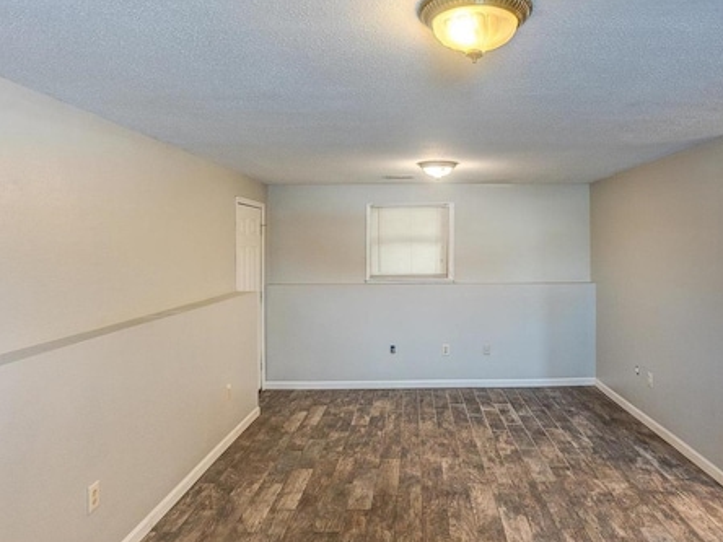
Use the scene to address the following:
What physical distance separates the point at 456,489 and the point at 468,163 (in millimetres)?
2587

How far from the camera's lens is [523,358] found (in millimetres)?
5719

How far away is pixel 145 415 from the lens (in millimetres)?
2975

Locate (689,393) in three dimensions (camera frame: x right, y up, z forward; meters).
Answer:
(2.44, -0.91, 3.57)

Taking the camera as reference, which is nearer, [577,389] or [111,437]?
[111,437]

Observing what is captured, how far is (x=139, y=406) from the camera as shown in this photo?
2.91 m

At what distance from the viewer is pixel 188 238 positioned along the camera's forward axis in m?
3.91

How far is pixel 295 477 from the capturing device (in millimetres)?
3557

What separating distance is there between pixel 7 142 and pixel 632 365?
15.9 ft

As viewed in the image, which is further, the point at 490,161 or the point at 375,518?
the point at 490,161

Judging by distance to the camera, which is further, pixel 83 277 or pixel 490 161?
pixel 490 161

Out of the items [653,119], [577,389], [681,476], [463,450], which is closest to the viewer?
[653,119]

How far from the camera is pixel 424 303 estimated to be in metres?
5.79

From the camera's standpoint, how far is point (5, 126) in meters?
2.27

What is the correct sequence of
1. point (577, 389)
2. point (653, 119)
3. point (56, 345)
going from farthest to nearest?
point (577, 389) → point (653, 119) → point (56, 345)

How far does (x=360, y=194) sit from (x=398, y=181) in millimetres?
537

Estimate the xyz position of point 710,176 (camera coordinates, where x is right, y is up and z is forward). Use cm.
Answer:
(238, 64, 328)

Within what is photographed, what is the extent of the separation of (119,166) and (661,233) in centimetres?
395

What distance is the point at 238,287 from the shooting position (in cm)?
513

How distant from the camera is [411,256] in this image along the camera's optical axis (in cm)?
601

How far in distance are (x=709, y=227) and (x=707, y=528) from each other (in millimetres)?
1912

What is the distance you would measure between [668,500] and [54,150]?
385 centimetres

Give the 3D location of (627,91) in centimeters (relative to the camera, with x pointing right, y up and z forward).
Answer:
(123, 82, 226)
